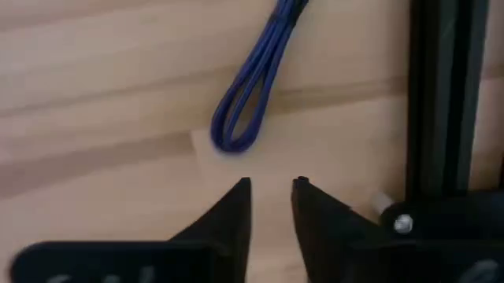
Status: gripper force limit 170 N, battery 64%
Input: In which lateral direction, left or right, does the point at 441,93 sit relative to the gripper?
Output: right
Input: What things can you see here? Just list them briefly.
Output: Blue looped cord, wooden surface, black gripper, black upright parts
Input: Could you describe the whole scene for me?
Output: A looped dark blue cord or cable lies on a pale wooden surface with visible grain. Two black gripper fingers reach in from the bottom edge, and black upright parts stand along the right side. The picture is rather blurry.
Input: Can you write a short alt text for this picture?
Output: A blue looped cord lies on a light wooden surface above a black two-fingered gripper.
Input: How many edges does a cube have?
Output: A cube has 12 edges.
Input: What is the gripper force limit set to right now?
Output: The gripper force limit is 170 N.
Input: How far is the point at 441,93 from the tool's pointing line, up or down, in the wrist camera image in cm? Leave out the unit. Count down as positive.
Output: -3.4
